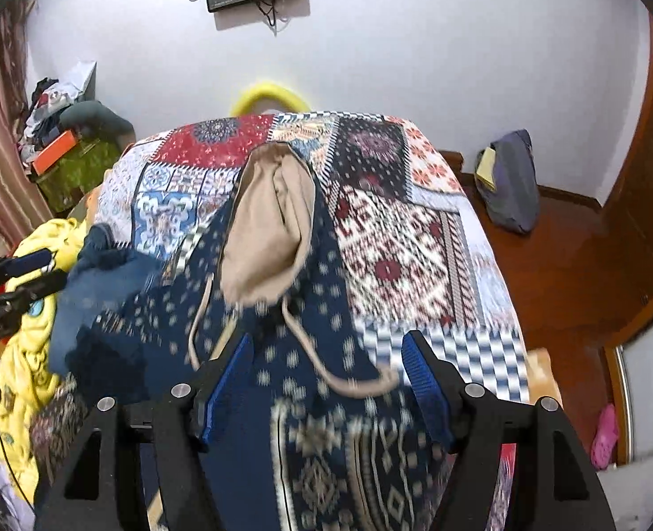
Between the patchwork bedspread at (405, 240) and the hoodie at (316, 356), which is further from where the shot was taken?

the patchwork bedspread

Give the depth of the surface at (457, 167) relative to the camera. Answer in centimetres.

60.6 centimetres

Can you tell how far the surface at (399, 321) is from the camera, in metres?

0.305 metres

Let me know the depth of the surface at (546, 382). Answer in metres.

0.220 metres

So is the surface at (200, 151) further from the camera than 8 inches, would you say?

yep

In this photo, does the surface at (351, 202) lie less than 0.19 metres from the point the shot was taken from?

nope

